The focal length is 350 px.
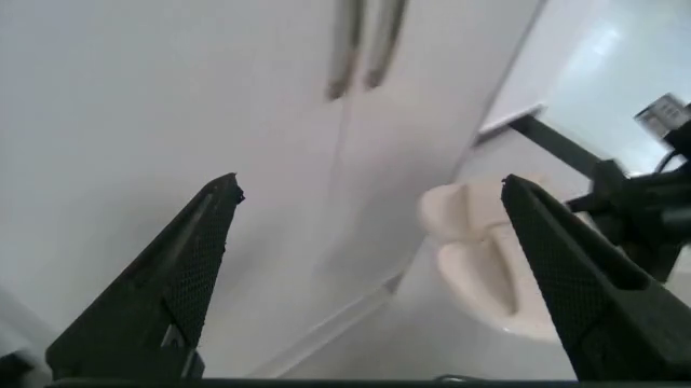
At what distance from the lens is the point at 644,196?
30.0cm

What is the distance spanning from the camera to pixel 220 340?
39.1 centimetres

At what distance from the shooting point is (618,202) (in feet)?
1.022

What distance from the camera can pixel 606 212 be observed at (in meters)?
0.317

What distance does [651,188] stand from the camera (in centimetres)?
29.9

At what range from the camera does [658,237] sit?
0.288 metres

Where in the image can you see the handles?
(383, 47)

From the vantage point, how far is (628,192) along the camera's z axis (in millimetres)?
310

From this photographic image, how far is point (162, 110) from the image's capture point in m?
0.207
